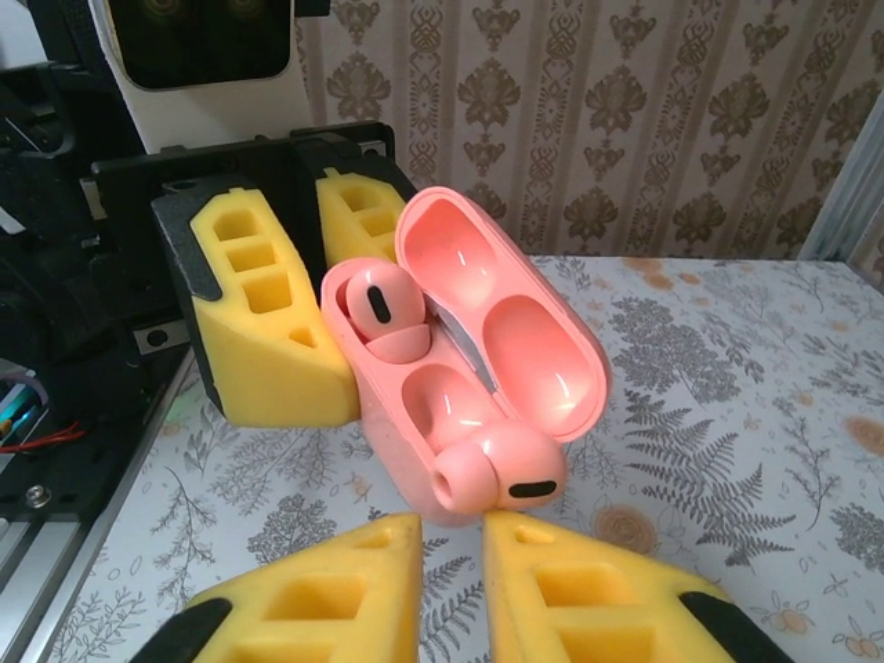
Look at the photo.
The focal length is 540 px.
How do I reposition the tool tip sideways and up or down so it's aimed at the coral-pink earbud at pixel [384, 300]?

left 0.5 inches, up 1.3 inches

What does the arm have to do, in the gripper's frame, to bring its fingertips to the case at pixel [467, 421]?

right 0.1 inches, up 0.4 inches, forward 0.7 inches

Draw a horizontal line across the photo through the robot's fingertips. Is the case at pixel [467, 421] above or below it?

above

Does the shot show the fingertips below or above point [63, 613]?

above

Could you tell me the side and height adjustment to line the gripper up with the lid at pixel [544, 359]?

right 0.7 inches, up 0.9 inches

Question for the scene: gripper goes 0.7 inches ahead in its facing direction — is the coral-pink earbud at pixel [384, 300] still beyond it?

yes

